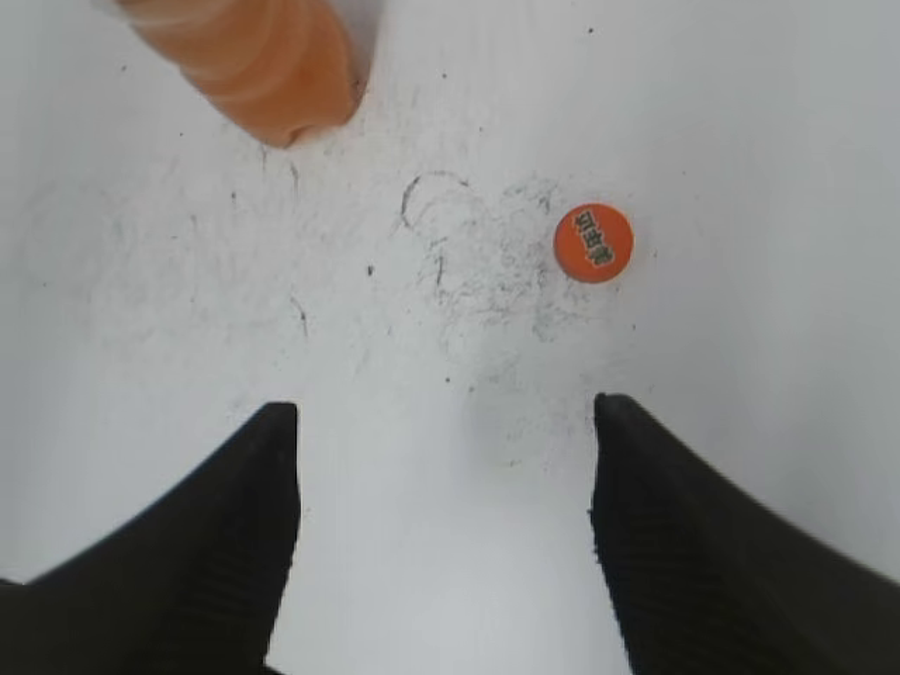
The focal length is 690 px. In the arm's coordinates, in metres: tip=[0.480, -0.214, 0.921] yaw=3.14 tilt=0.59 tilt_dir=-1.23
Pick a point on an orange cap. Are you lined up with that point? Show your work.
Orange cap: at (595, 238)
Spot straight below the gripper: (522, 423)
Error right in the picture ≈ 0.029 m
Error up in the picture ≈ 0.068 m
Picture right, in the arm's axes = (cos(yaw), sin(yaw)) = (cos(3.14), sin(3.14)) = (-1.000, 0.002)
Picture up, in the arm's axes = (-sin(yaw), cos(yaw)) = (-0.002, -1.000)
Move = error right × picture right + error up × picture up = 0.029 × (-1.000, 0.002) + 0.068 × (-0.002, -1.000) = (-0.029, -0.068) m
New position = tip + move = (0.480, -0.214) + (-0.029, -0.068) = (0.451, -0.282) m
Length of the move = √((-0.029)² + (-0.068)²) = 0.074 m
Lined up (within 0.02 m)? 0.074 ≥ 0.02, so no
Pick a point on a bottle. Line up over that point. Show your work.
Bottle: at (270, 62)
Spot straight below the gripper: (522, 423)
Error right in the picture ≈ -0.067 m
Error up in the picture ≈ 0.112 m
Picture right, in the arm's axes = (cos(yaw), sin(yaw)) = (cos(3.14), sin(3.14)) = (-1.000, 0.002)
Picture up, in the arm's axes = (-sin(yaw), cos(yaw)) = (-0.002, -1.000)
Move = error right × picture right + error up × picture up = -0.067 × (-1.000, 0.002) + 0.112 × (-0.002, -1.000) = (0.067, -0.112) m
New position = tip + move = (0.480, -0.214) + (0.067, -0.112) = (0.547, -0.326) m
Length of the move = √(0.067² + (-0.112)²) = 0.131 m
Lined up before the move (within 0.02 m)? 0.131 ≥ 0.02, so no
